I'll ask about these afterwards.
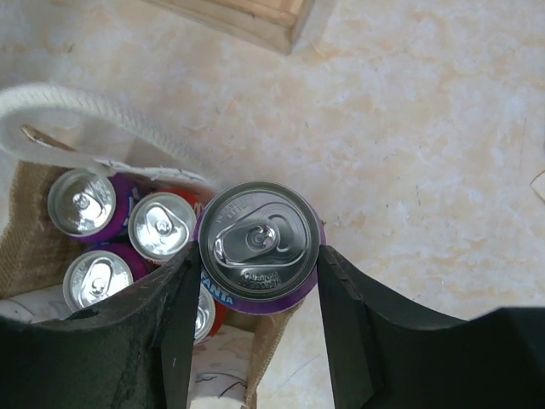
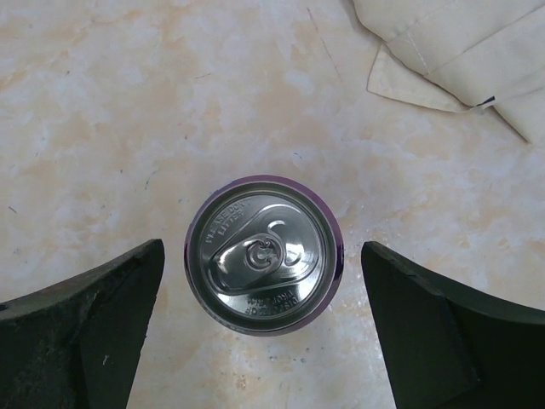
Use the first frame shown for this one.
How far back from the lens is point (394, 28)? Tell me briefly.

Its depth is about 40.8 centimetres.

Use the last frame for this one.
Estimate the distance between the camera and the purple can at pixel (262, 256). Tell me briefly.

It's about 11.9 centimetres away.

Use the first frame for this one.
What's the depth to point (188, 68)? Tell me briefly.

Point (188, 68) sits about 39.5 centimetres away.

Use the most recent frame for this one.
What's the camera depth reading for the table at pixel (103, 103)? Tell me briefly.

Close to 25.0 centimetres.

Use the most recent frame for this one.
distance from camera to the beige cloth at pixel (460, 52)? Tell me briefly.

That's 21.7 centimetres.

